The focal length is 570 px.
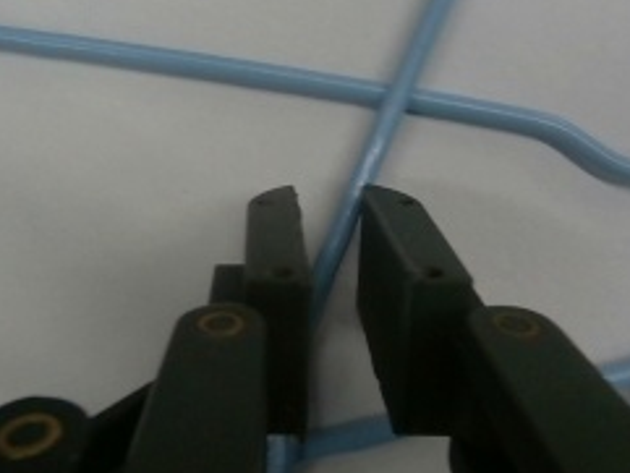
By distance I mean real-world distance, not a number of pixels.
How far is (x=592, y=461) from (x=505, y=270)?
65 mm

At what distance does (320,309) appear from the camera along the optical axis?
110mm

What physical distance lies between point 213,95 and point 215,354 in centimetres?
6.8

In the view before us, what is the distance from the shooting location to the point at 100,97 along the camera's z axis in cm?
11.4

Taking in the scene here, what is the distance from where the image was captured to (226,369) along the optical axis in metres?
0.06

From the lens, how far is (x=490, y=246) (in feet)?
0.37

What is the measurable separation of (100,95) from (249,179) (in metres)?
0.04

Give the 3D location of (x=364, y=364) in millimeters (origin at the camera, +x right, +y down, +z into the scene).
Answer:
(9, 24, 110)

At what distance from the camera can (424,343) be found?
0.242ft

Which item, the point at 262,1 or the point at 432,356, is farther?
the point at 262,1

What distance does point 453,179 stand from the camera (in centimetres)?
11.4

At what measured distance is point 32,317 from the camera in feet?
0.36

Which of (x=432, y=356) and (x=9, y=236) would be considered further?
(x=9, y=236)

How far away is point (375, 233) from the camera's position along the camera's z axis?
0.09 metres

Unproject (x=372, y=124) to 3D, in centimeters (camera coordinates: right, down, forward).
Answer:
(1.1, -2.3, 11.5)

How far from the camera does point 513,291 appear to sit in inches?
4.43

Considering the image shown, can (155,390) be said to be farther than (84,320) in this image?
No

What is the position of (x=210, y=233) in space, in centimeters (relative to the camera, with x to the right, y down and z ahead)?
(-2.1, -0.1, 11.2)

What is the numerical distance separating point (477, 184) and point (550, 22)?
0.123ft

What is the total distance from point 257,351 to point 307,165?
5.7 cm

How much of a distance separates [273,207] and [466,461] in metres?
0.04
